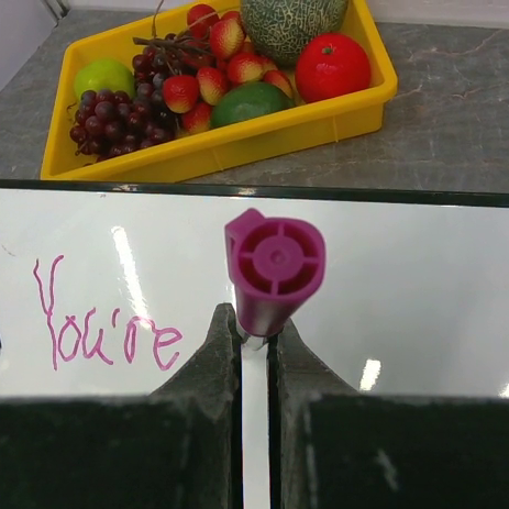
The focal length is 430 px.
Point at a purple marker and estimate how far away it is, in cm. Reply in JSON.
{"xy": [276, 255], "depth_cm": 6.0}
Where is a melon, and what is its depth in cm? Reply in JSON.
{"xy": [280, 26], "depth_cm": 44.4}
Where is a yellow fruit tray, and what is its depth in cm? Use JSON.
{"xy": [302, 126], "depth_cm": 42.1}
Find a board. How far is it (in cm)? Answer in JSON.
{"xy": [452, 294], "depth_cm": 17.8}
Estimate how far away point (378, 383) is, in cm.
19.2
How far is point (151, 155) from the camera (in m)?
0.42
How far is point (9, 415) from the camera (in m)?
0.04
